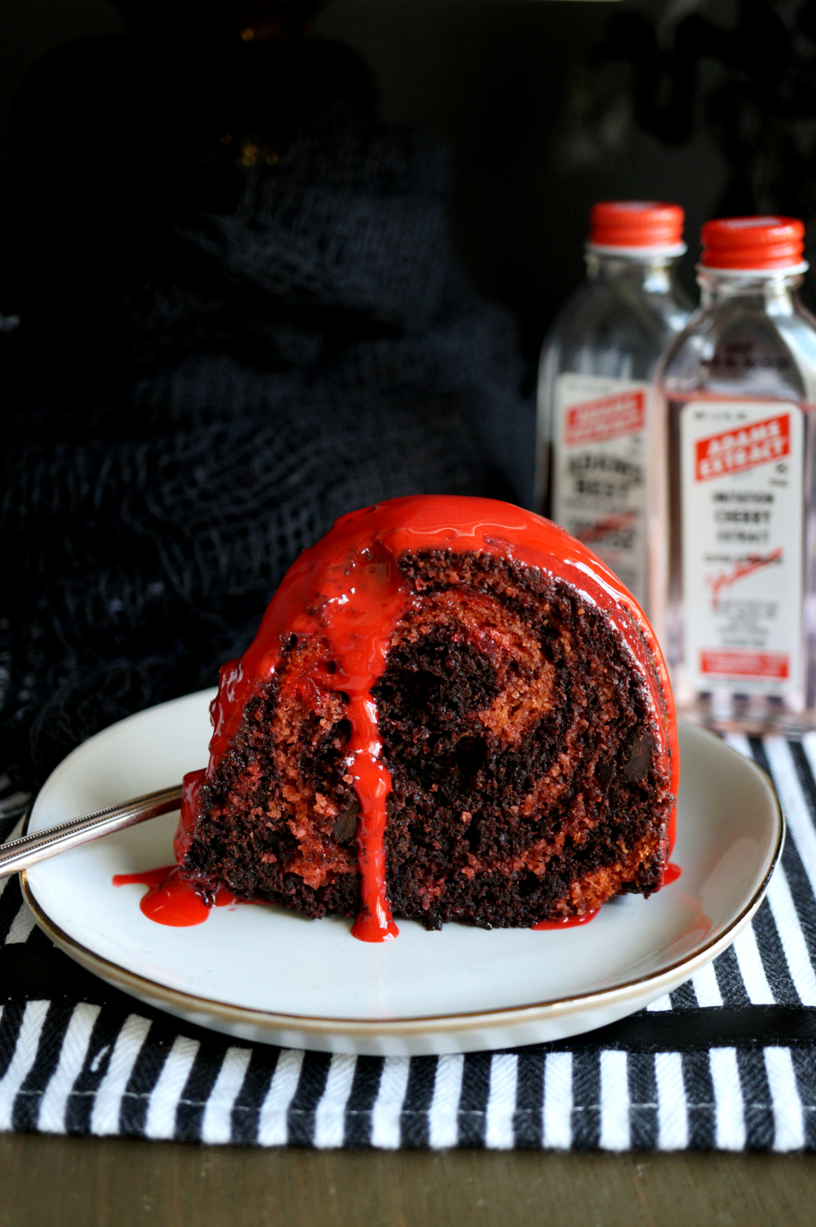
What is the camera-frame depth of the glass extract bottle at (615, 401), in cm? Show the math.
Edges: (670, 202), (610, 567)
True span across the view ≈ 8.9 cm
Span in the image = √((670 - 610)² + (567 - 202)²) = 370 px
Focal length ≈ 2750 px
Depth = focal length · true span / span in the image = 2750 · 8.9 / 370 = 66.1 cm
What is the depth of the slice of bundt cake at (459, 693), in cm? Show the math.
Edges: (190, 775), (678, 775)
True span across the view ≈ 9.5 cm
Span in the image = 678 - 190 = 488 px
Depth = focal length · true span / span in the image = 2750 · 9.5 / 488 = 53.5 cm
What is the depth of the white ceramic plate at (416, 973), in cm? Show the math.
Edges: (28, 825), (771, 878)
True span across the view ≈ 14.2 cm
Span in the image = √((771 - 28)² + (878 - 825)²) = 745 px
Depth = focal length · true span / span in the image = 2750 · 14.2 / 745 = 52.4 cm
